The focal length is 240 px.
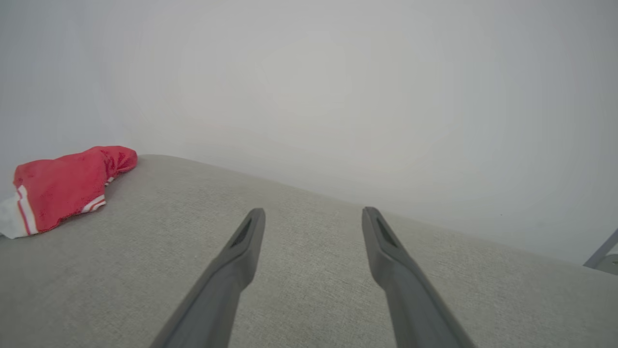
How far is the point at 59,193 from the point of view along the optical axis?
1.105 ft

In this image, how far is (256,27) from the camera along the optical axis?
1.446 feet

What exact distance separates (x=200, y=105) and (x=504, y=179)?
681 millimetres

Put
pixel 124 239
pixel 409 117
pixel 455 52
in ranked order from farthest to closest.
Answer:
1. pixel 409 117
2. pixel 455 52
3. pixel 124 239

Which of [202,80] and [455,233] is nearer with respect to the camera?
[455,233]

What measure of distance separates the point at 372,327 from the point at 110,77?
933 millimetres

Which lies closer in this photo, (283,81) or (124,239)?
(124,239)

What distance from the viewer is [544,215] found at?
1.334ft

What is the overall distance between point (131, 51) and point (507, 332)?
91.1 cm

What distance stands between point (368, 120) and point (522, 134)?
246 millimetres

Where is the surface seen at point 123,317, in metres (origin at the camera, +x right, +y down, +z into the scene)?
(-0.176, 0.138, 0.218)

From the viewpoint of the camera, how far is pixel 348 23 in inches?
14.88

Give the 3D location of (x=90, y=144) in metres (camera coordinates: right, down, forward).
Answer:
(-0.764, -0.098, 0.806)

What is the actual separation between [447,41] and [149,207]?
0.513 m

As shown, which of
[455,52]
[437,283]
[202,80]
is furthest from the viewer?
[202,80]

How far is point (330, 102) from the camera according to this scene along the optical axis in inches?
18.24

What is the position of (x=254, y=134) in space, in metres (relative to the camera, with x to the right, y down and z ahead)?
(-0.130, -0.094, 0.581)

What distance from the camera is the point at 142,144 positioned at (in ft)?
2.642

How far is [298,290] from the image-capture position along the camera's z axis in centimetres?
24.0

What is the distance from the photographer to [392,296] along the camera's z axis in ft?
0.236

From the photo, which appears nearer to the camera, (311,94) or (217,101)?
(311,94)

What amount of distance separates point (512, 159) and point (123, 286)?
1.890 feet

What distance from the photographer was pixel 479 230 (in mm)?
470
